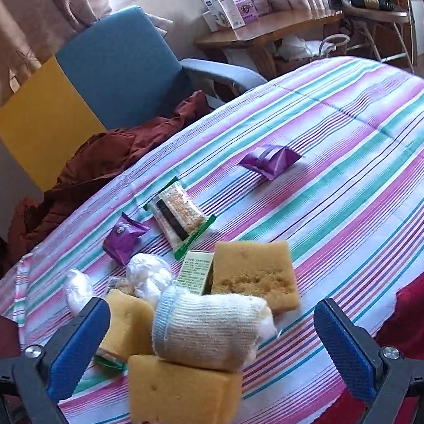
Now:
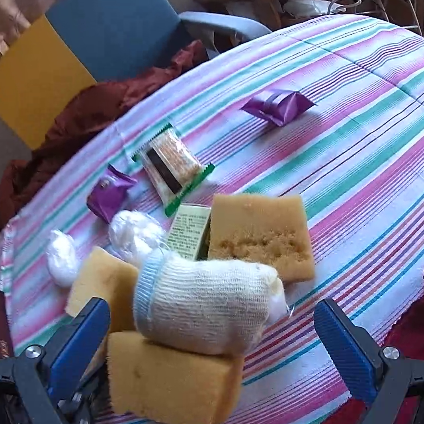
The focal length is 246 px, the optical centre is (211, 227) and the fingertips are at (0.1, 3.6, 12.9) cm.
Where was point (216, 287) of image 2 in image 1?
[218, 313]
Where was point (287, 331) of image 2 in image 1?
[278, 352]
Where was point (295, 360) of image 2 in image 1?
[286, 376]
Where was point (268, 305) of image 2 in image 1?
[259, 327]
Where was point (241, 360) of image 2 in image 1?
[240, 374]
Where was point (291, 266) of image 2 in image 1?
[279, 298]
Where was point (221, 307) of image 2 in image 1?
[222, 329]
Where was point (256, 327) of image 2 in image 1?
[249, 344]
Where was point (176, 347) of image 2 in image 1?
[186, 364]
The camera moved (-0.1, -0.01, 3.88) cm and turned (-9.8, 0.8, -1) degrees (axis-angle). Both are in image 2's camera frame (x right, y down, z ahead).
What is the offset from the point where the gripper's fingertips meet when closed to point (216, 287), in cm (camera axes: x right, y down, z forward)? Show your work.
In image 1: (218, 313)
Lens distortion: too large to triangulate
Estimated depth ≈ 11.5 cm
Right of the camera = (x − centre x) × depth ÷ focal length = (216 − 211) × 11.5 ÷ 246 = 0.2 cm
Down from the camera = (y − centre y) × depth ÷ focal length = (287 − 227) × 11.5 ÷ 246 = 2.8 cm
Offset = (right, down, depth) − fingertips = (0.2, 2.8, 11.5) − (0.1, 3.6, 12.9) = (0.1, -0.8, -1.4) cm
Between the fingers? maybe
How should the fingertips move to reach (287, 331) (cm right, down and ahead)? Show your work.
In image 1: (278, 352)
Lens distortion: too large to triangulate
Estimated depth ≈ 14.9 cm
Right of the camera ≈ 5.1 cm
Down from the camera ≈ 7.0 cm
Offset = (right, down, depth) − fingertips = (5.1, 7.0, 14.9) − (0.1, 3.6, 12.9) = (5.0, 3.4, 2.0) cm
Between the fingers? no
